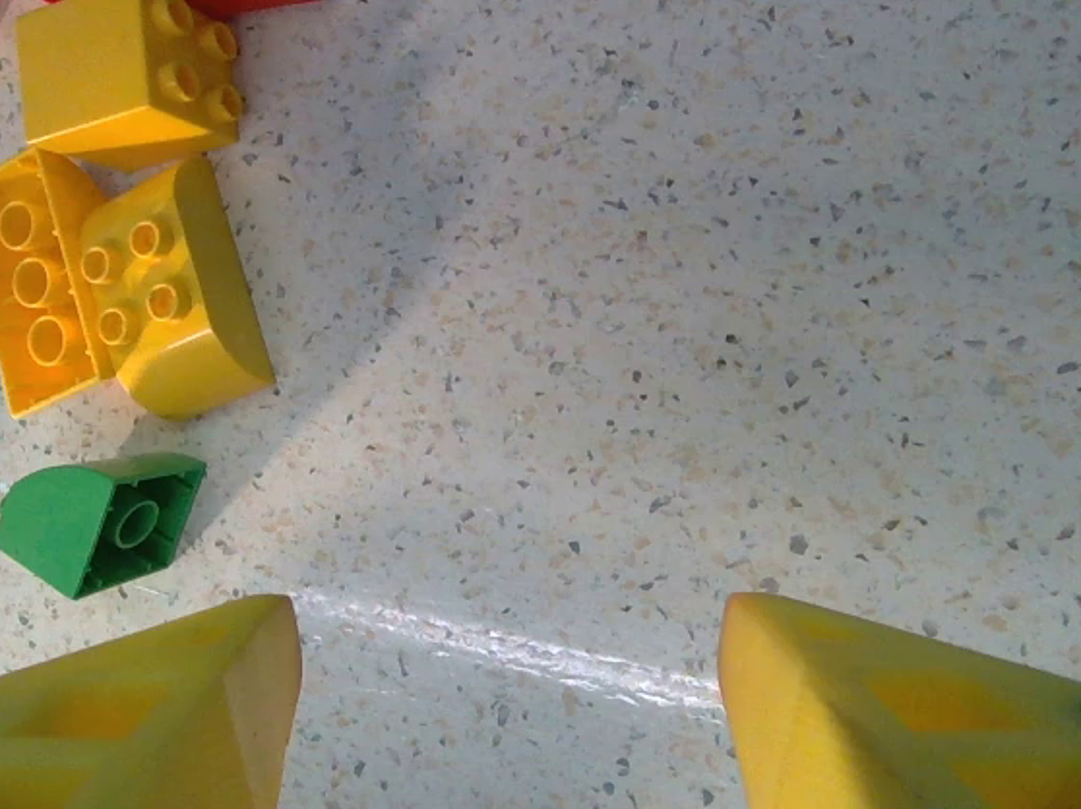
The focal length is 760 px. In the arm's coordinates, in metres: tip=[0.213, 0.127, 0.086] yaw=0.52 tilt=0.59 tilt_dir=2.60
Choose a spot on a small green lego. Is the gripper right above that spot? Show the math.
Small green lego: pixel (97, 523)
Where the gripper would land: (617, 526)
Offset right in the image ~ -0.113 m
Offset up in the image ~ 0.000 m
Image right, in the arm's axes = (cos(yaw), sin(yaw)) = (cos(0.52), sin(0.52)) = (0.868, 0.497)
Image up, in the arm's axes = (-sin(yaw), cos(yaw)) = (-0.497, 0.868)
Move = offset right * image right + offset up * image up = -0.113 * (0.868, 0.497) + 0.000 * (-0.497, 0.868) = (-0.098, -0.056) m
Target = tip + move = (0.213, 0.127) + (-0.098, -0.056) = (0.115, 0.071) m
Distance to move = sqrt((-0.098)**2 + (-0.056)**2) = 0.113 m
Lined up (within 0.02 m)? 0.113 >= 0.02, so no
